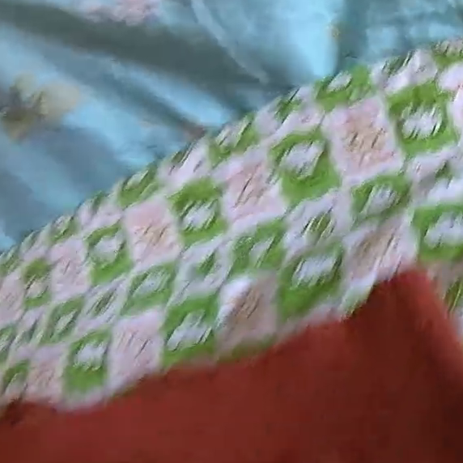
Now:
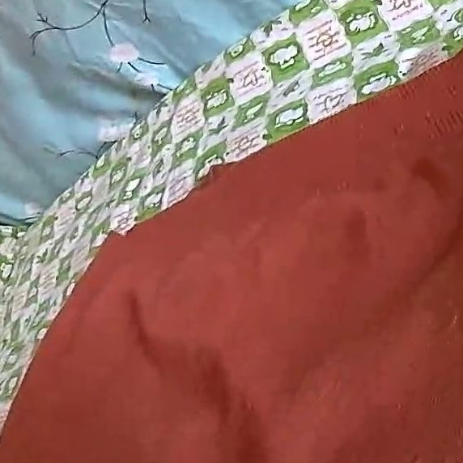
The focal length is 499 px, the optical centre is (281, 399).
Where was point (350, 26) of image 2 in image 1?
[184, 219]
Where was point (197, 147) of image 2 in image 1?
[8, 353]
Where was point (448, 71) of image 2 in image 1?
[257, 366]
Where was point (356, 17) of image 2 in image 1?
[193, 207]
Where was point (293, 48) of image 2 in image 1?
[117, 241]
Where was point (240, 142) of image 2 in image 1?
[41, 372]
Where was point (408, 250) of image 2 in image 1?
out of view
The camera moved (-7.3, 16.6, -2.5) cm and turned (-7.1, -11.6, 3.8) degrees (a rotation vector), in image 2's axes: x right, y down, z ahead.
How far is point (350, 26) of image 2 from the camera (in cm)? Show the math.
In image 1: (184, 219)
Lens distortion: too large to triangulate
Estimated depth ~ 34.8 cm
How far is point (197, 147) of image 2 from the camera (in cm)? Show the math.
In image 1: (8, 353)
Lens distortion: too large to triangulate
Estimated depth ~ 42.7 cm
